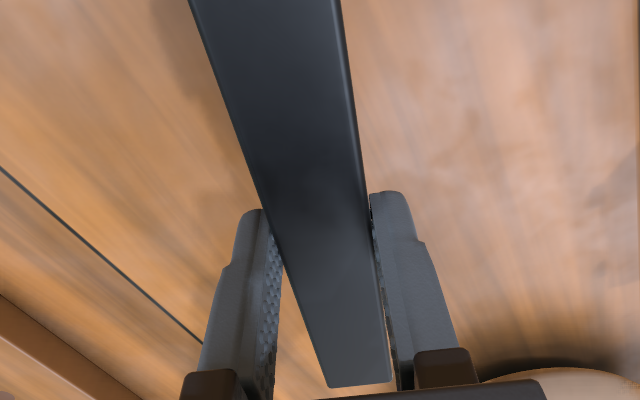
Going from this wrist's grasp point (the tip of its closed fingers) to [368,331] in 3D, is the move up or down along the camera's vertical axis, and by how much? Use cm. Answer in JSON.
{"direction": "down", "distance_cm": 4.0}

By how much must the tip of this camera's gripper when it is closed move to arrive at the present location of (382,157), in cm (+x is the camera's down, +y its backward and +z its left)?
(-2.7, -7.1, -2.9)

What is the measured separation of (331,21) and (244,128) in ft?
0.10

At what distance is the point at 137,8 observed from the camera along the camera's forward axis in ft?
0.52

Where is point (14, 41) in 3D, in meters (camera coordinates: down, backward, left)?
(-0.062, -0.166, 0.120)

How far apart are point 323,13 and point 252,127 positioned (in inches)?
1.14

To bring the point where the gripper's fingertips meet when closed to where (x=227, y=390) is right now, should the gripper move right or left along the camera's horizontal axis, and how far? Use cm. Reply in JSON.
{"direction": "left", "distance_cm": 1.9}

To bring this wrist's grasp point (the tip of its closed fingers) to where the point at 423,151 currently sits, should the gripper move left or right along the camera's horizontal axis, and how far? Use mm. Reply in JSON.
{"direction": "right", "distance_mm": 48}

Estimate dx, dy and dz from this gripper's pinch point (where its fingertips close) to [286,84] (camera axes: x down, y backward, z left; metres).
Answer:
(-0.030, 0.043, 0.008)

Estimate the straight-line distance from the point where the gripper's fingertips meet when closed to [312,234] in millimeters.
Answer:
14

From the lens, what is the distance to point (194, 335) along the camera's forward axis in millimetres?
287

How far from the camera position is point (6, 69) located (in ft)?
0.57

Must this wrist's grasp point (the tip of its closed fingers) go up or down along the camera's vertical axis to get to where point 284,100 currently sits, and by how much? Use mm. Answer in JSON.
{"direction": "up", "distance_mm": 28}

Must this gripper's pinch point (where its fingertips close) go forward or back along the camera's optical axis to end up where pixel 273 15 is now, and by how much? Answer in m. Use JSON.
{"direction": "back", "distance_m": 0.052}

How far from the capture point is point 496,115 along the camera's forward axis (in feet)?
0.62

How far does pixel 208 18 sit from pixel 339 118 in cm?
3.3

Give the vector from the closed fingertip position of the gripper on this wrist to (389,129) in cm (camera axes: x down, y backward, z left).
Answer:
(-3.9, -6.2, -3.0)

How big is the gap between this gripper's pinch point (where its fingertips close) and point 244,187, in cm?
9.1

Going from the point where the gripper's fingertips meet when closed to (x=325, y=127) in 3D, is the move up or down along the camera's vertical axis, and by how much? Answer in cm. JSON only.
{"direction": "up", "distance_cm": 2.3}

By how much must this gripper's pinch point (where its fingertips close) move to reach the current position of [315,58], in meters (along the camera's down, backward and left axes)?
(-0.035, 0.046, 0.002)
